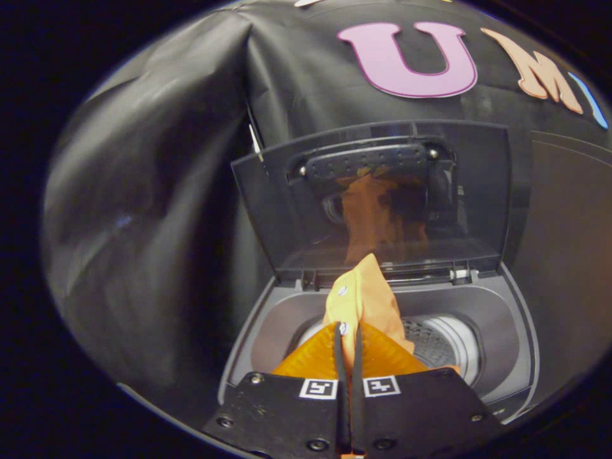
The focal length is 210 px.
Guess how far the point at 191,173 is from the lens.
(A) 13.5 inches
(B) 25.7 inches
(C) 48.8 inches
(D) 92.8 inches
(A)
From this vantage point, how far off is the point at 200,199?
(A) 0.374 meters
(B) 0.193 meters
(A)
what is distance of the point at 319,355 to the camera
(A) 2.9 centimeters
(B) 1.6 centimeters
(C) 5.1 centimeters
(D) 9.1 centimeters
(D)
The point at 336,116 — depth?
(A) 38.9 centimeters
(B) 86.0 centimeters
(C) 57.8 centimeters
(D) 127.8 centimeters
(A)
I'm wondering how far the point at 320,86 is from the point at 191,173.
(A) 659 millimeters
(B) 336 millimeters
(B)
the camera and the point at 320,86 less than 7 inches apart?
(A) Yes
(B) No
(B)
